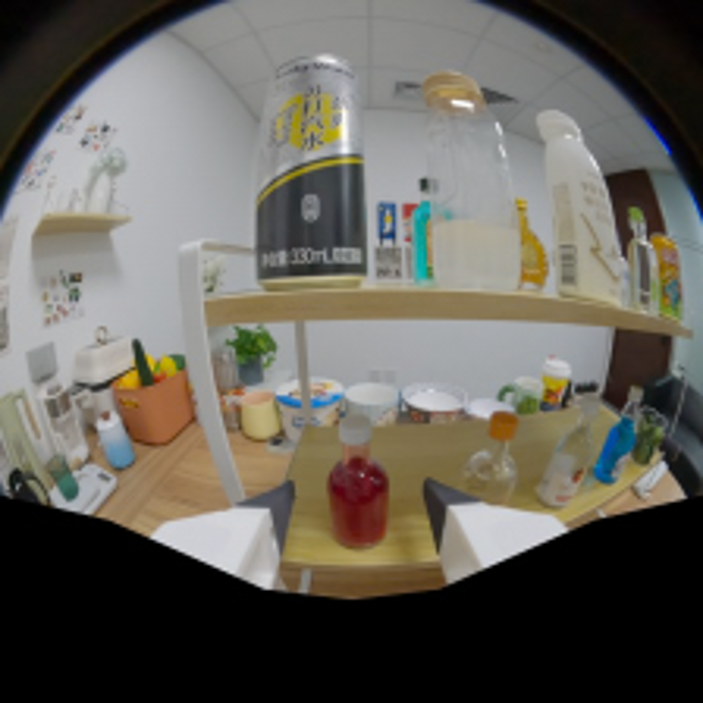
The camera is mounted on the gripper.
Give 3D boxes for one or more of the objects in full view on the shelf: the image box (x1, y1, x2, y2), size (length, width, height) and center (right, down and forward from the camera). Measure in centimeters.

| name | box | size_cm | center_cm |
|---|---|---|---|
| red liquid bottle | [326, 414, 389, 549] | [3.4, 1.6, 10.3] | [0.4, 8.7, 14.3] |

